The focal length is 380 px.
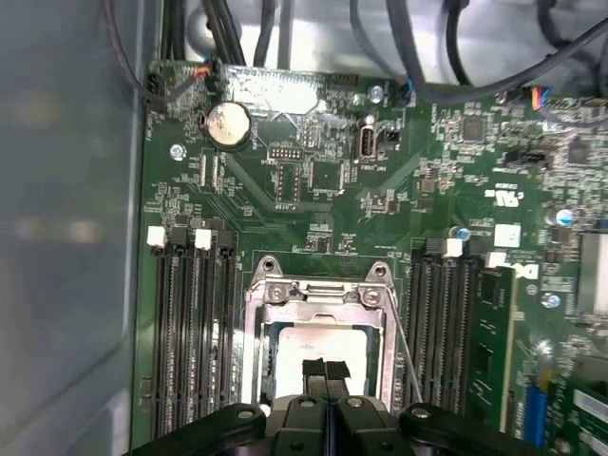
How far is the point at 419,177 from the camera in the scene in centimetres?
19.2

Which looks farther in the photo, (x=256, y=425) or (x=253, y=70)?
(x=253, y=70)

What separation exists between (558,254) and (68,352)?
22.9cm

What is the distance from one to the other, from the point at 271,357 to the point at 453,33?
190 millimetres

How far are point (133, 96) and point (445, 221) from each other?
0.163 m

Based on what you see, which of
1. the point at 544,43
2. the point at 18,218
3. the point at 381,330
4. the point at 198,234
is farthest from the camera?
the point at 544,43

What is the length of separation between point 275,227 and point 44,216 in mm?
99

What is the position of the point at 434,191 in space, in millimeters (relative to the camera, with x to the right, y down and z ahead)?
(67, -21, 193)

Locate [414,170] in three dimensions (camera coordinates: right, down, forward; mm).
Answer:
(57, -32, 192)

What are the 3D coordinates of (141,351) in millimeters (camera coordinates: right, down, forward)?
(-80, 58, 183)

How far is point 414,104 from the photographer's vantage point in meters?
0.191

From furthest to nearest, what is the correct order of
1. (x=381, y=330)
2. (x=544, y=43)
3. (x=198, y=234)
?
(x=544, y=43) → (x=381, y=330) → (x=198, y=234)

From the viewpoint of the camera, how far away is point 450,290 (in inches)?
7.51

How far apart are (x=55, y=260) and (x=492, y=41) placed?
9.22 inches

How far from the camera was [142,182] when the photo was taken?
18.2 centimetres

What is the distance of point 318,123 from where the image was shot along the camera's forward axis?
18.7cm

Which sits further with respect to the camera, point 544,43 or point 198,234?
point 544,43

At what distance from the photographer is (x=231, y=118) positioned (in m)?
0.178

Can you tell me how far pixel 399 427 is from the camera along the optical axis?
10.6 cm

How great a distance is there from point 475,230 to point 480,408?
0.286 ft

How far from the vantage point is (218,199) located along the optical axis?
185 millimetres

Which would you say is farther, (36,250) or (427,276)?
(427,276)

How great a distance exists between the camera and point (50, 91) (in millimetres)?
110
